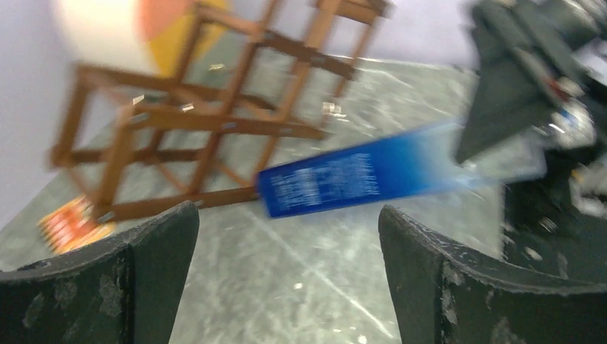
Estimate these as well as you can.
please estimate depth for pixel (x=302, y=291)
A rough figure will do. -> 39 cm.
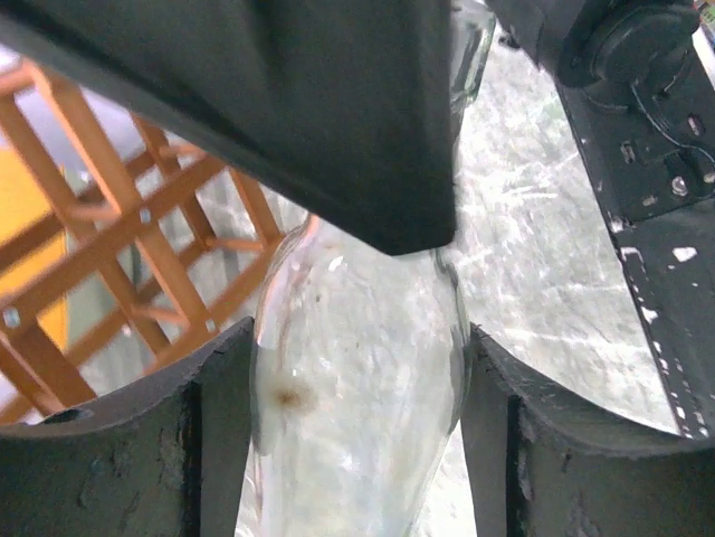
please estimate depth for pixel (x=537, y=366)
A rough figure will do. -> 32 cm.
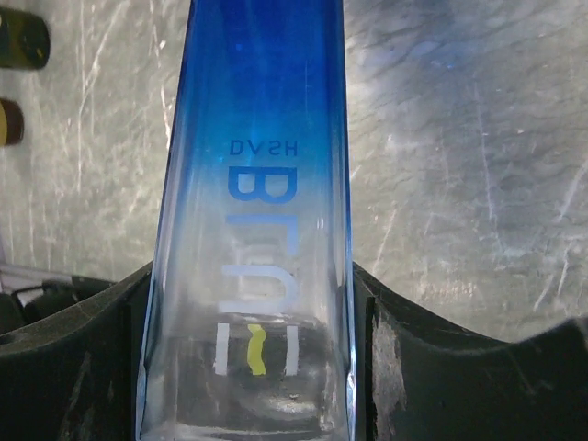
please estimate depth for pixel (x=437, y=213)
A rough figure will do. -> 27 cm.
